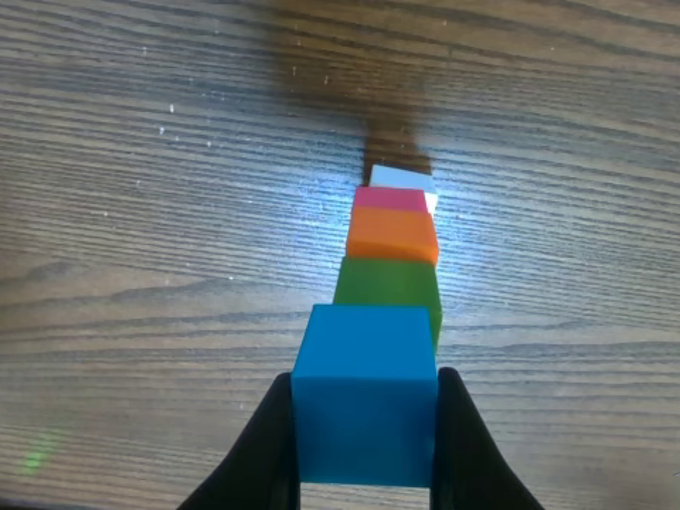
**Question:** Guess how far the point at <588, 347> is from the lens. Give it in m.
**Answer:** 0.228 m.

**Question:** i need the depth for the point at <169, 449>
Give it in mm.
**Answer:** 283 mm.

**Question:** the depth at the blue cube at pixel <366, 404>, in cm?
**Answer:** 8.4 cm.

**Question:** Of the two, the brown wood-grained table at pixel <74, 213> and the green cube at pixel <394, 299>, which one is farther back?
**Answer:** The brown wood-grained table.

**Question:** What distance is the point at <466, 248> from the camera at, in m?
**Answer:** 0.211 m.

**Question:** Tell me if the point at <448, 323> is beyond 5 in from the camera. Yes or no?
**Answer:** Yes.

